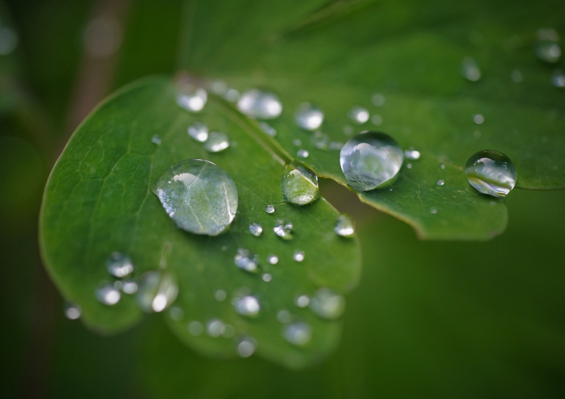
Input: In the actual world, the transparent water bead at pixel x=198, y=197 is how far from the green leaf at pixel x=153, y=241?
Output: 0.4 centimetres
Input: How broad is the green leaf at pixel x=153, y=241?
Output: 2.2 centimetres
